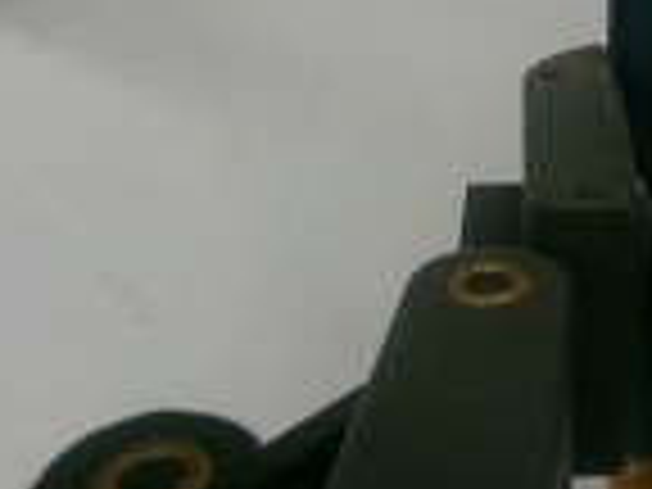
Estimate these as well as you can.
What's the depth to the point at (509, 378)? 6.4 centimetres
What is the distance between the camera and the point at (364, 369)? 18.0 centimetres
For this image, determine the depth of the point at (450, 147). 19.0 centimetres
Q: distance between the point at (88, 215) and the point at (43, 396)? 3.4 centimetres
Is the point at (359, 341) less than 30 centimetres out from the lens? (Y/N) Y
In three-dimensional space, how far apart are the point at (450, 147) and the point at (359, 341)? 4.1 centimetres
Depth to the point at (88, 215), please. 20.2 centimetres
